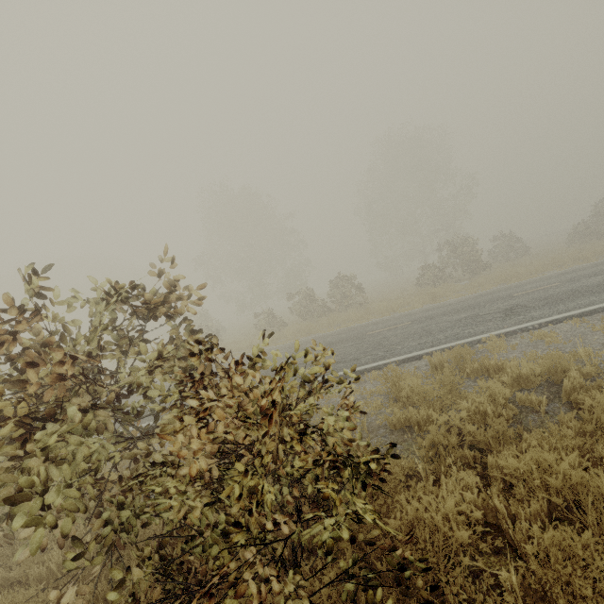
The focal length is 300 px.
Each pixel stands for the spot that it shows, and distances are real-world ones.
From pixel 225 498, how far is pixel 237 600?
0.57 metres

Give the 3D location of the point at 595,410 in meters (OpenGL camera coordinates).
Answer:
(3.46, -1.28, -3.57)

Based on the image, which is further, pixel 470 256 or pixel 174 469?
pixel 470 256

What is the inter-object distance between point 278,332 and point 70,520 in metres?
17.1

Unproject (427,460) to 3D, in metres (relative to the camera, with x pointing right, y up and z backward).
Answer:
(1.77, -2.23, -4.27)

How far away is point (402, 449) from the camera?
4570 millimetres

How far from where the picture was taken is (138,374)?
10.3ft

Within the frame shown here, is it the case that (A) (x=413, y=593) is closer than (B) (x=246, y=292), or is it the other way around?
(A) (x=413, y=593)

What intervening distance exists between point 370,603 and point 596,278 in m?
13.5

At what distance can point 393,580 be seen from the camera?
8.09ft

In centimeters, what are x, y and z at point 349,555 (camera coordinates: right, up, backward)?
(43, -229, -272)

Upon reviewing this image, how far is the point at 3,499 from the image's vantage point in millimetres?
2096

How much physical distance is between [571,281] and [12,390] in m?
15.7

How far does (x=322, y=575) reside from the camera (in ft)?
9.50

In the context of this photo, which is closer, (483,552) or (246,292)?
(483,552)

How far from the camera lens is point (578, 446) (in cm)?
355

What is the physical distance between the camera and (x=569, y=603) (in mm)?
2170

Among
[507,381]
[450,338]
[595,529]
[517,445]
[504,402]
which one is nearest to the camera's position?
[595,529]

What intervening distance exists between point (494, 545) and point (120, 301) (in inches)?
192

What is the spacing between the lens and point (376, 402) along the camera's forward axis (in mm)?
5977

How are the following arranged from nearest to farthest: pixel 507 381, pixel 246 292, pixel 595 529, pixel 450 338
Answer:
pixel 595 529 < pixel 507 381 < pixel 450 338 < pixel 246 292

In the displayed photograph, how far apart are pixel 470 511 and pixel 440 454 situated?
2.74ft

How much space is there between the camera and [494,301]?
11.5 meters
